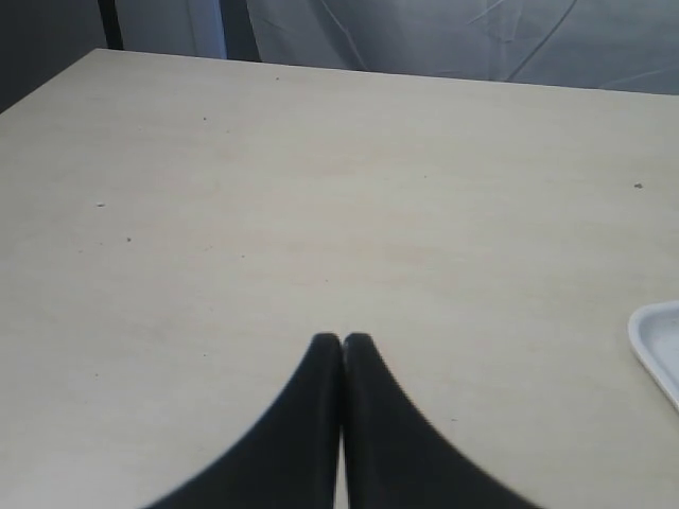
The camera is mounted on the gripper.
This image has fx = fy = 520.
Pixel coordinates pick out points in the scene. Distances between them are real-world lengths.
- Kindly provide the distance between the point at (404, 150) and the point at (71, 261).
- 30.2 centimeters or so.
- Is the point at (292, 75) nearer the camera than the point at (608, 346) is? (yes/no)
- no
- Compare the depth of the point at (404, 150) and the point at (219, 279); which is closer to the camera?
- That's the point at (219, 279).
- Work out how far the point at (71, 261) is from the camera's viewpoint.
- That's 37.4 centimeters.
